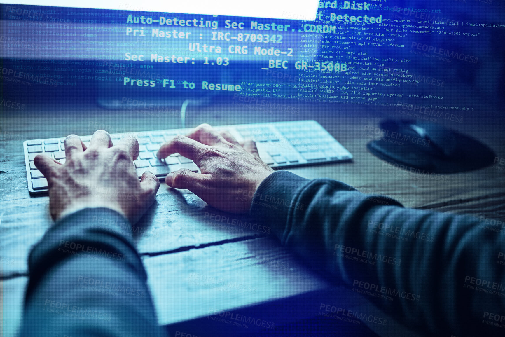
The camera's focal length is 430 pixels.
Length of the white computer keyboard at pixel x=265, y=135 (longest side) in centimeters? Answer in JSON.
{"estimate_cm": 40.0}
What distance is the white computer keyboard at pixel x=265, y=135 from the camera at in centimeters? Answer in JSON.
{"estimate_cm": 57.3}
